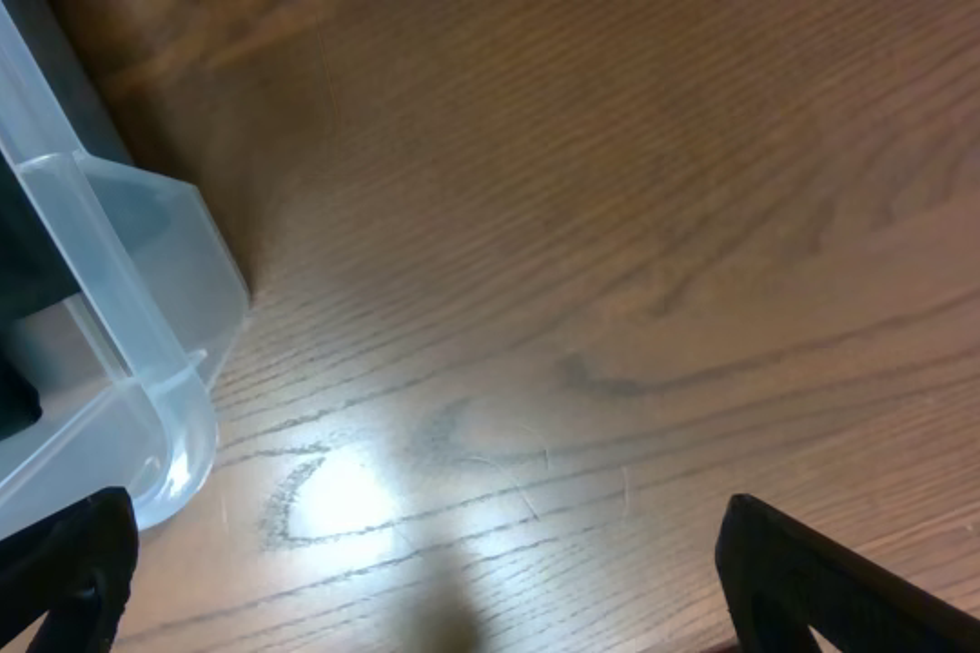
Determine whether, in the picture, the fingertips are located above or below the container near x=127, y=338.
below
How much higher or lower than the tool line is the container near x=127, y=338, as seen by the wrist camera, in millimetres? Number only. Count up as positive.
+10
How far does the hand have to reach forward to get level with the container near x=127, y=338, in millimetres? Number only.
53
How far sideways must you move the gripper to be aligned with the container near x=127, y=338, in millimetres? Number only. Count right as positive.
-71
